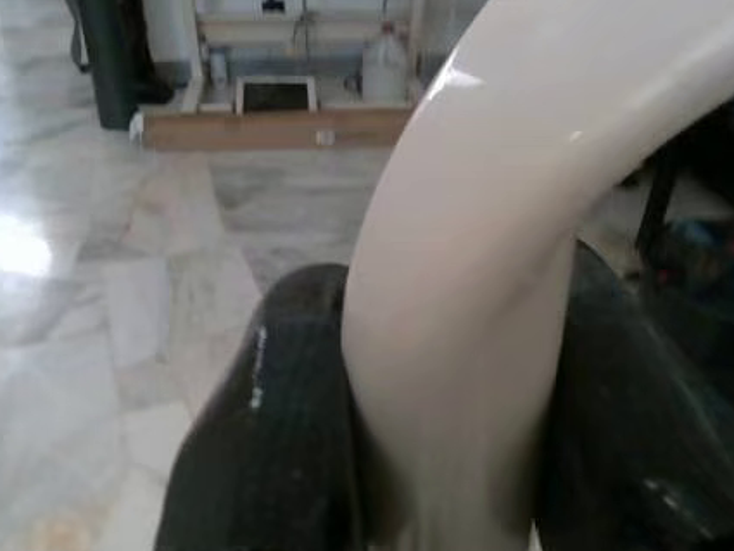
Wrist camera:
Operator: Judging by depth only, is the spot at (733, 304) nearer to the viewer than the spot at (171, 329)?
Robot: Yes.
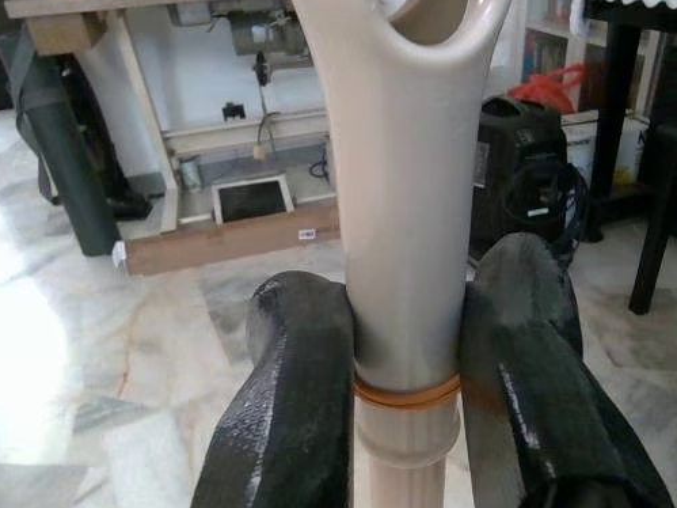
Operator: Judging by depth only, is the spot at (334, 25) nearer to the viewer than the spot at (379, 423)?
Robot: Yes.
